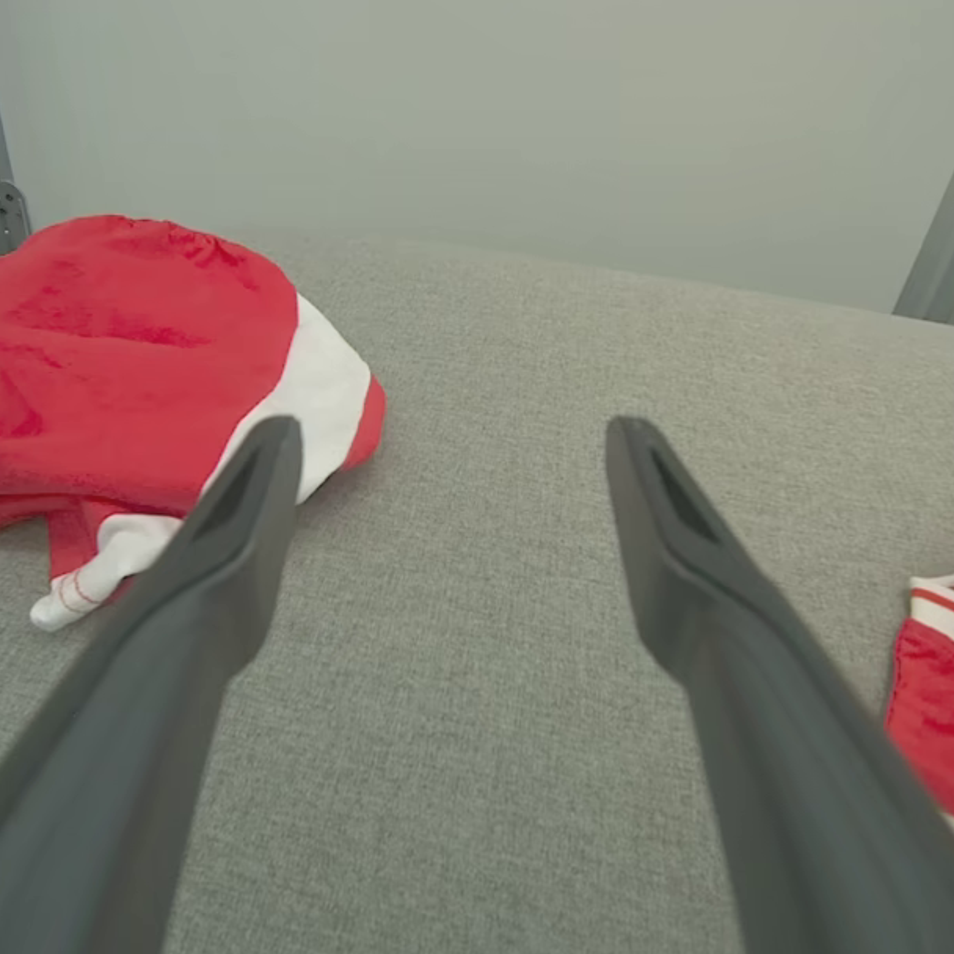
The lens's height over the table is 202 mm.
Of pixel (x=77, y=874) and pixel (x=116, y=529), pixel (x=116, y=529) is lower.
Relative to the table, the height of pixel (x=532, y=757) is 0 mm.
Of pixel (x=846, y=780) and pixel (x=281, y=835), pixel (x=281, y=835) is lower.
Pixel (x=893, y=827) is 145 mm above the table.
